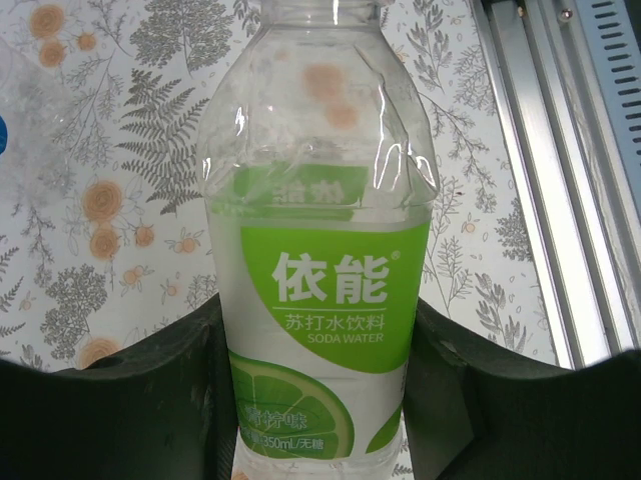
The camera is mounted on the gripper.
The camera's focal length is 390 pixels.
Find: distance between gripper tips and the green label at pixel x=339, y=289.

The green label at pixel x=339, y=289 is 6.1 cm away.

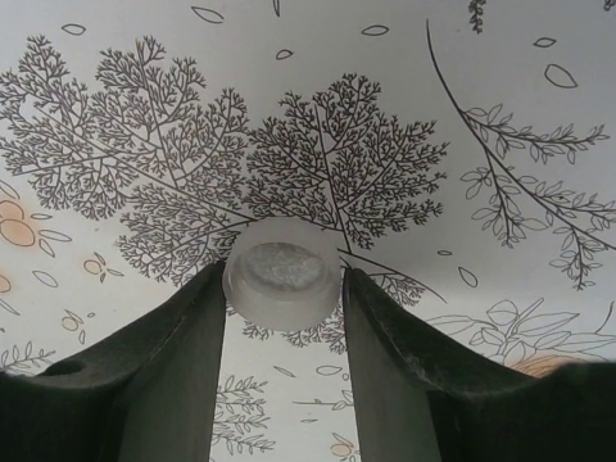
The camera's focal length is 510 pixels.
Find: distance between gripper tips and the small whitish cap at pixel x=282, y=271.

The small whitish cap at pixel x=282, y=271 is 0.5 cm away.

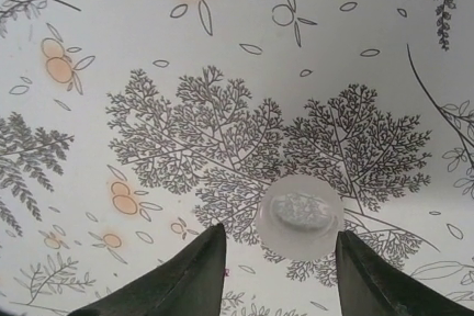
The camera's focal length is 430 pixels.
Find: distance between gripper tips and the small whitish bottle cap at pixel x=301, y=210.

The small whitish bottle cap at pixel x=301, y=210 is 2.2 cm away.

